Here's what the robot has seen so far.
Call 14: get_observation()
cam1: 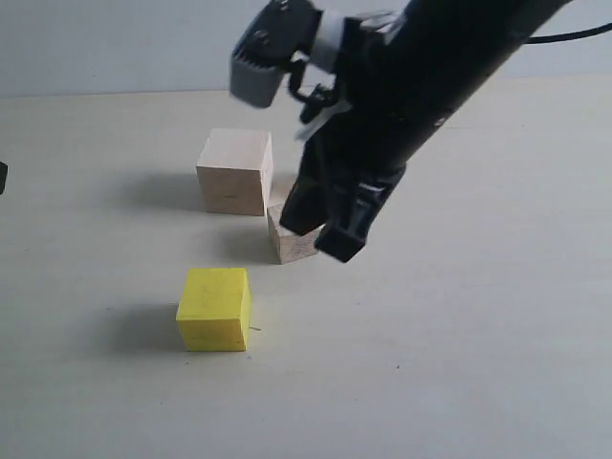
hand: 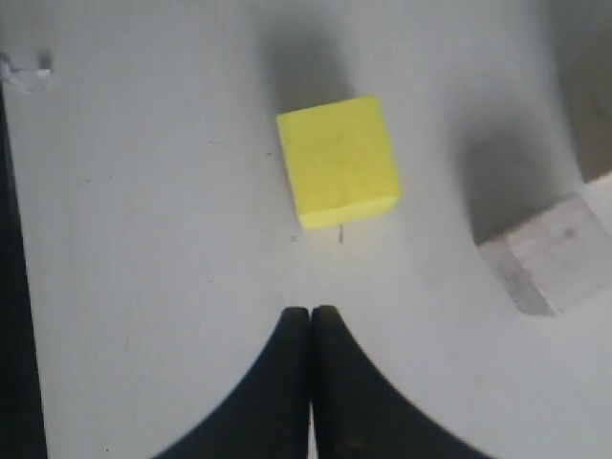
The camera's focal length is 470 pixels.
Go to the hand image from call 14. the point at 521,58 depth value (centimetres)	34
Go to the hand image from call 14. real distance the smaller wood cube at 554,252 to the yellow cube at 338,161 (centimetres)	13
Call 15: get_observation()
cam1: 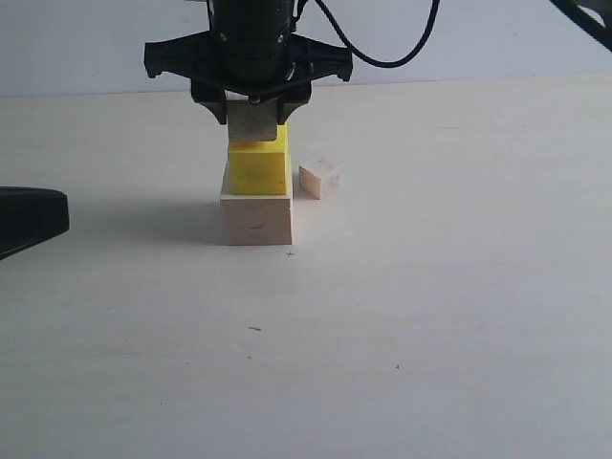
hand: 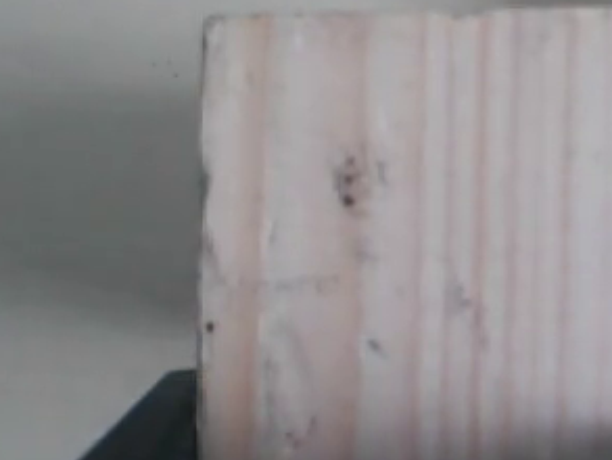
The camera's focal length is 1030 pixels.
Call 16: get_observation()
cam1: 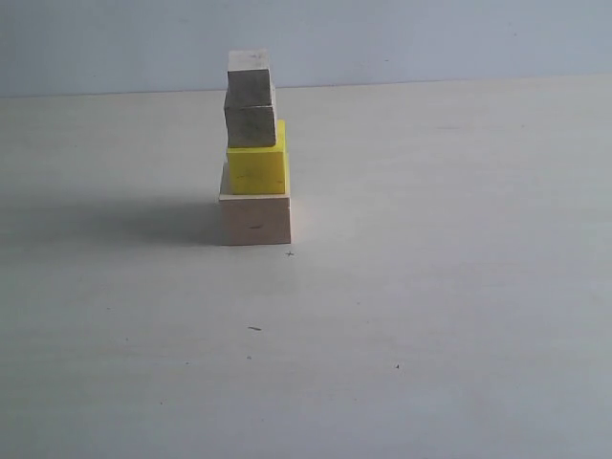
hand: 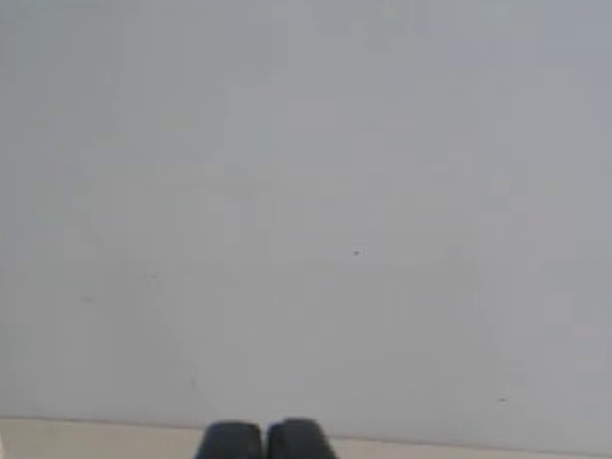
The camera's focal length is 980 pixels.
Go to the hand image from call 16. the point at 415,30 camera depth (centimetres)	61
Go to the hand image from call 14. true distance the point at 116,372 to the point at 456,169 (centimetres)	26
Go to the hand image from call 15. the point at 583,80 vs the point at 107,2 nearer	point at 583,80
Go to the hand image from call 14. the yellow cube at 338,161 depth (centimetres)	27
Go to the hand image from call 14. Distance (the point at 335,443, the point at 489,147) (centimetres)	30
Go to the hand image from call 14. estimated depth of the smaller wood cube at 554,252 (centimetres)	26
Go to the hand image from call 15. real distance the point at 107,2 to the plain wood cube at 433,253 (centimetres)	24
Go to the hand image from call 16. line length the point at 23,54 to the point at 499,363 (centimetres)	40
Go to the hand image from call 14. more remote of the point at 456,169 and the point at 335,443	point at 456,169
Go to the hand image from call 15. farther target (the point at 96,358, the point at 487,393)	point at 96,358
